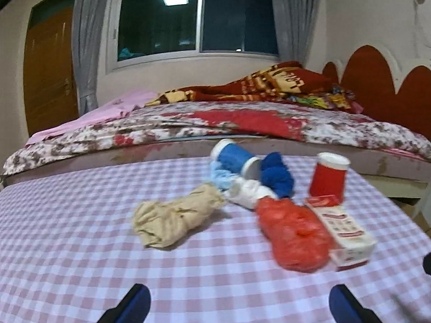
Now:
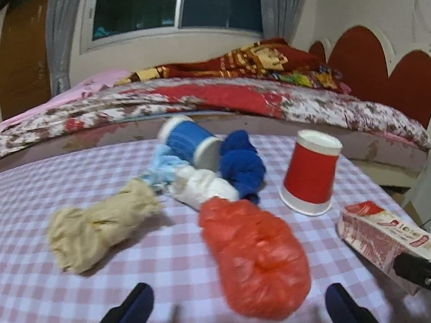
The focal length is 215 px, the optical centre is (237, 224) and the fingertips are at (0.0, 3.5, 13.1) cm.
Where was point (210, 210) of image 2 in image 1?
[265, 203]
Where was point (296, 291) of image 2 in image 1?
[323, 248]
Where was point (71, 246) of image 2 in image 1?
[163, 225]
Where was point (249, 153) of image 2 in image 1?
[282, 170]
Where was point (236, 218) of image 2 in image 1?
[283, 207]
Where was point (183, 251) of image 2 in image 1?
[242, 233]
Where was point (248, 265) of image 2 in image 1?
[292, 231]
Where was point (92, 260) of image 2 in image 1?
[176, 237]
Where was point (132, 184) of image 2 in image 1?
[204, 187]
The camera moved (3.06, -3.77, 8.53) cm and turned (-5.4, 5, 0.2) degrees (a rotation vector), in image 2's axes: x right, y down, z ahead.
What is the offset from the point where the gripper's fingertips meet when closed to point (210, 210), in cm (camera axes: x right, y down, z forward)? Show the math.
Match in image 1: (265, 203)
Lens distortion: small
With the camera's turn undone = (265, 203) rotated by (5.4, -5, -0.2) degrees = (246, 182)
Disparity in x = 246 - 210 = 36 px
Pixels from centre = 246 - 237 = 9 px
Depth = (focal length * move right - pixels from centre * move ahead) / disparity = (215 * 3.06 - 9 * 8.53) / 36 = (657.9 - 76.77) / 36 = 581.13 / 36 = 16.1 cm
Right of the camera = (x - centre x) * depth / focal length = (210 - 237) * 16.1 / 215 = -2.0 cm
Down from the camera = (y - centre y) * depth / focal length = (210 - 224) * 16.1 / 215 = -1.0 cm
Offset = (right, down, depth) - fingertips = (-2.0, -1.0, 16.1) - (0.0, 3.5, 13.1) = (-2.0, -4.5, 3.0) cm
Between the fingers? no
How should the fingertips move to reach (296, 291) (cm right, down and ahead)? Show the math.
Match in image 1: (323, 248)
Lens distortion: small
With the camera's turn undone = (323, 248) rotated by (5.4, -5, -0.2) degrees = (302, 227)
Disparity in y = 227 - 291 = -64 px
Pixels from centre = 227 - 224 = 3 px
Depth = (focal length * move down - pixels from centre * move ahead) / disparity = (215 * (-3.77) - 3 * 8.53) / (-64) = (-810.55 - 25.59) / (-64) = -836.14 / (-64) = 13.1 cm
Right of the camera ≈ 3.8 cm
Down from the camera ≈ 4.3 cm
Offset = (right, down, depth) - fingertips = (3.8, 4.3, 13.1) - (0.0, 3.5, 13.1) = (3.8, 0.8, 0.0) cm
Between the fingers? maybe
